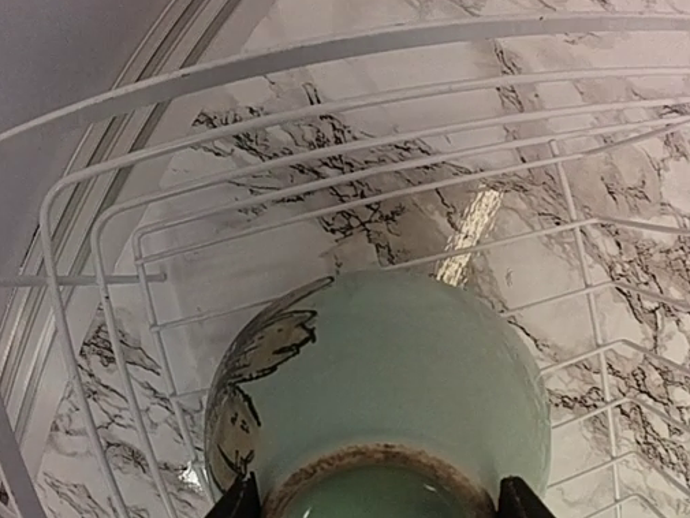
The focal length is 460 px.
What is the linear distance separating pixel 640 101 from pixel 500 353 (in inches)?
7.96

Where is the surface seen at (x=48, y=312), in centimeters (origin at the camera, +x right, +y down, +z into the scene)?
(-15.4, 2.7, 20.5)

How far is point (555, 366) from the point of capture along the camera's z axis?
0.702 ft

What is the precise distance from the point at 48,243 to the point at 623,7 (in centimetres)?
33.2

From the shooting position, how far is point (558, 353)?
21.6 cm

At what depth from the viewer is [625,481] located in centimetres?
21.4

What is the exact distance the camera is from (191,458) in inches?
8.02

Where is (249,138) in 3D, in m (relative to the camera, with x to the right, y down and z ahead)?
(-0.046, -0.057, 0.213)

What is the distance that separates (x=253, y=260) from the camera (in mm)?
211

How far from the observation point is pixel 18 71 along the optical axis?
0.569ft

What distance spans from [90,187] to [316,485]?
0.200 meters

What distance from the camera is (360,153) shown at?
8.50 inches

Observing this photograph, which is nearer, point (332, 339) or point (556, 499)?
point (332, 339)

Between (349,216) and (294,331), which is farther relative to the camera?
(349,216)

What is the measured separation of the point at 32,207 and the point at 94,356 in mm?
112

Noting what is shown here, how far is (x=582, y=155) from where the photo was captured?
19.7cm
